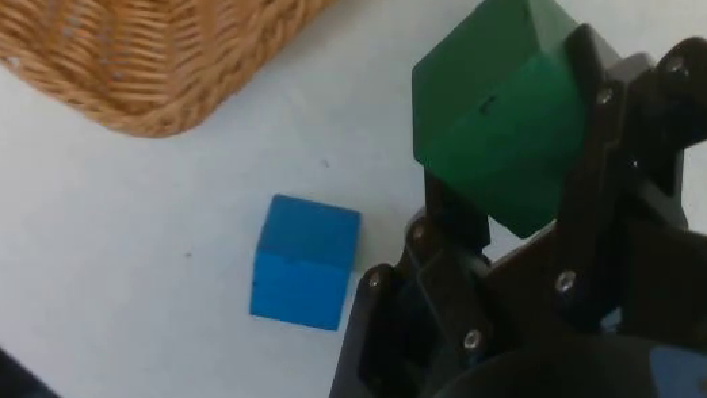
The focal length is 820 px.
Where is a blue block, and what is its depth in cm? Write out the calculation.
Location: (301, 260)
Opposite edges: (291, 323), (315, 202)
Size in the image = sqrt((315 - 291)**2 + (323 - 202)**2) = 123 px
Physical size ~ 6.7 cm
Distance from the camera = focal length * physical size / size in the image = 820 * 6.7 / 123 = 44.7 cm
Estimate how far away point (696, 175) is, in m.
0.423
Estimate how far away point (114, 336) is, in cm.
54.6
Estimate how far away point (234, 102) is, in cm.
41.6
